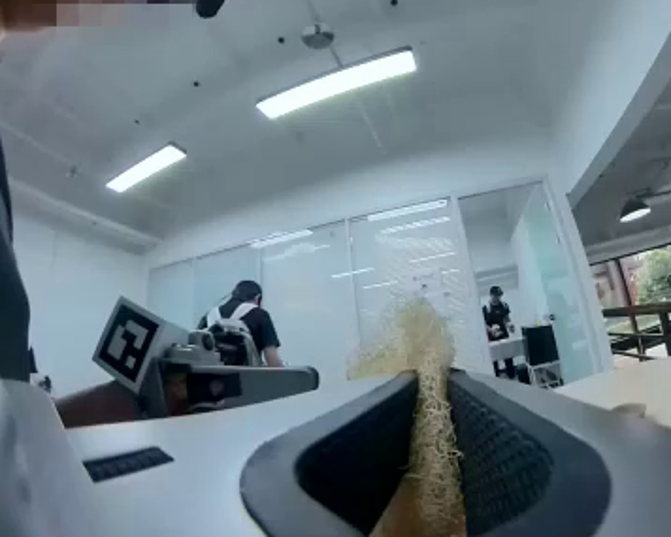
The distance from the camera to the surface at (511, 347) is 2.95 m.
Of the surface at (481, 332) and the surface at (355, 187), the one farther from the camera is the surface at (355, 187).
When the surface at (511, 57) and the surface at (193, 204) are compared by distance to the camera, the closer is the surface at (511, 57).
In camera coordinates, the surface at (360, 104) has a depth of 2.34 m.
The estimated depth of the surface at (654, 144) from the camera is 1.84 m.
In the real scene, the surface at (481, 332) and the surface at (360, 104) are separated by 2.23 m, point to point.
